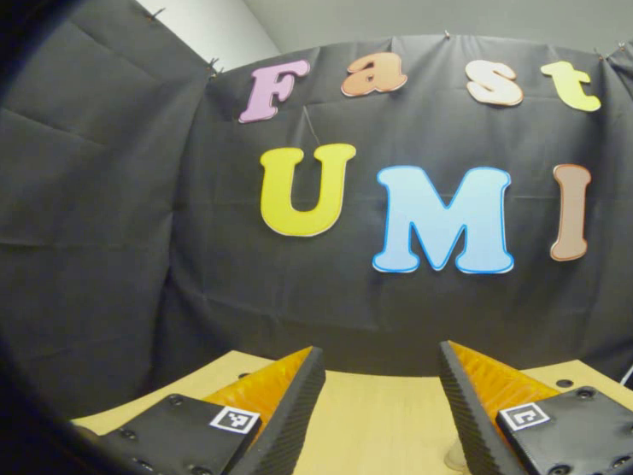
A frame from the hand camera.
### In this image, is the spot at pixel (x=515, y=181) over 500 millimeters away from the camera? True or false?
true

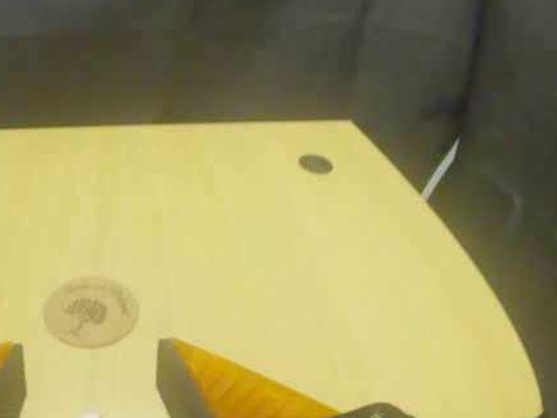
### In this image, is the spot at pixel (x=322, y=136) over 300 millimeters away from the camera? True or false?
true

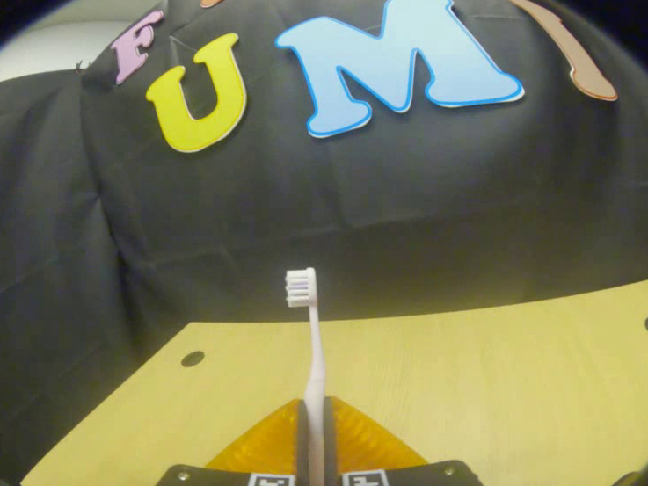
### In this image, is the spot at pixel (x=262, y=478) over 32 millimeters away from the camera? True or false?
true

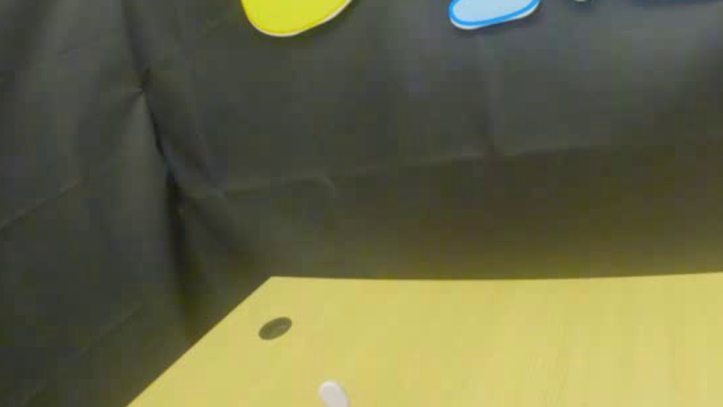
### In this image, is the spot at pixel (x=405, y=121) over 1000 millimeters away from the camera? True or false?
false

